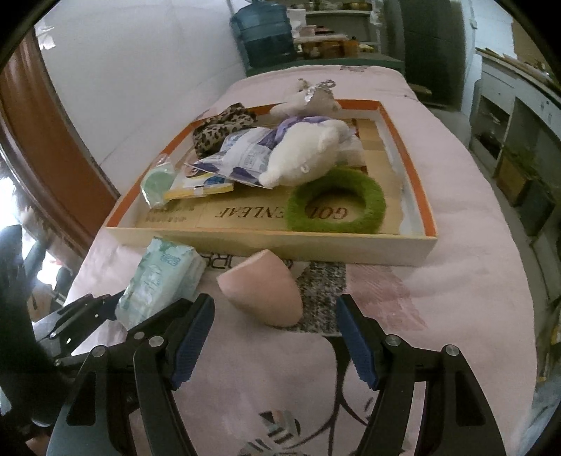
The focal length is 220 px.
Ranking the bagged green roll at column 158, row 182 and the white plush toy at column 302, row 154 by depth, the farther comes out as the bagged green roll.
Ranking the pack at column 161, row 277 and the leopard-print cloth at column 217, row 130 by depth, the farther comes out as the leopard-print cloth.
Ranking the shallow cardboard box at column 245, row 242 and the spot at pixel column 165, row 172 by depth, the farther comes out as the spot at pixel column 165, row 172.
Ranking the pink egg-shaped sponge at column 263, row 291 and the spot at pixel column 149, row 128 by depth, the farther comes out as the spot at pixel column 149, row 128.
